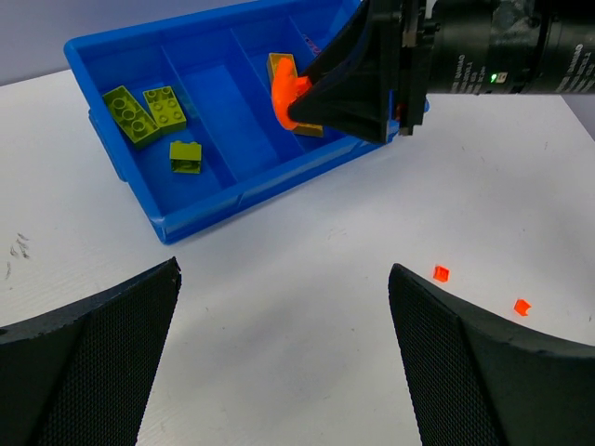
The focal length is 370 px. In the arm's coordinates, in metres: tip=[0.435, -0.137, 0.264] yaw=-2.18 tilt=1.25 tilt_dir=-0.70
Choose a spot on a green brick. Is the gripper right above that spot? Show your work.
Green brick: at (131, 116)
Going straight down, the gripper lands at: (224, 323)
Gap right in the picture ≈ -0.121 m
Gap up in the picture ≈ 0.210 m
Picture right, in the arm's axes = (cos(yaw), sin(yaw)) = (cos(-2.18), sin(-2.18)) = (-0.572, -0.820)
Picture up, in the arm's axes = (-sin(yaw), cos(yaw)) = (0.820, -0.572)
Move = gap right · picture right + gap up · picture up = -0.121 · (-0.572, -0.820) + 0.210 · (0.820, -0.572) = (0.241, -0.021) m
New position = tip + move = (0.435, -0.137) + (0.241, -0.021) = (0.676, -0.158) m
Length of the move = √(0.241² + (-0.021)²) = 0.242 m
Lined up (within 0.02 m)? 0.242 ≥ 0.02, so no
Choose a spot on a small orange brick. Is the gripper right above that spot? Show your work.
Small orange brick: at (441, 273)
Going straight down, the gripper lands at: (224, 323)
Gap right in the picture ≈ 0.268 m
Gap up in the picture ≈ 0.072 m
Picture right, in the arm's axes = (cos(yaw), sin(yaw)) = (cos(-2.18), sin(-2.18)) = (-0.572, -0.820)
Picture up, in the arm's axes = (-sin(yaw), cos(yaw)) = (0.820, -0.572)
Move = gap right · picture right + gap up · picture up = 0.268 · (-0.572, -0.820) + 0.072 · (0.820, -0.572) = (-0.094, -0.261) m
New position = tip + move = (0.435, -0.137) + (-0.094, -0.261) = (0.341, -0.398) m
Length of the move = √((-0.094)² + (-0.261)²) = 0.277 m
Lined up (within 0.02 m)? 0.277 ≥ 0.02, so no
